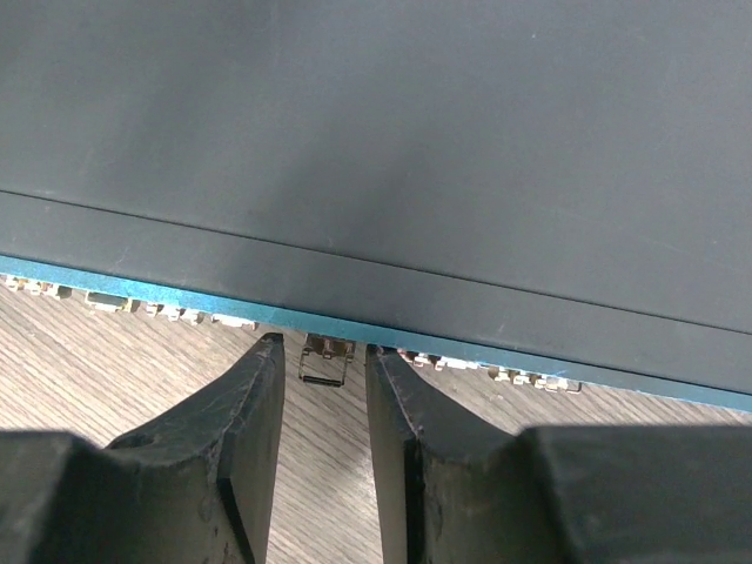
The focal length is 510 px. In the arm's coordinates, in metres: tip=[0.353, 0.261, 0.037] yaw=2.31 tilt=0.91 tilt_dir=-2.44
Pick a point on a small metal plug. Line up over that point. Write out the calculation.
Small metal plug: pixel (321, 367)
Where the gripper would land: (323, 349)
Error right in the picture ≈ -0.001 m
Error up in the picture ≈ -0.004 m
Picture right, in the arm's axes = (cos(yaw), sin(yaw)) = (cos(2.31), sin(2.31)) = (-0.674, 0.739)
Picture up, in the arm's axes = (-sin(yaw), cos(yaw)) = (-0.739, -0.674)
Move = error right * picture right + error up * picture up = -0.001 * (-0.674, 0.739) + (-0.004) * (-0.739, -0.674) = (0.004, 0.002) m
Goal = tip + move = (0.353, 0.261) + (0.004, 0.002) = (0.357, 0.263) m
Distance to move = sqrt(0.004^2 + 0.002^2) = 0.004 m
Lined up before the move (within 0.02 m)? 0.004 < 0.02, so yes
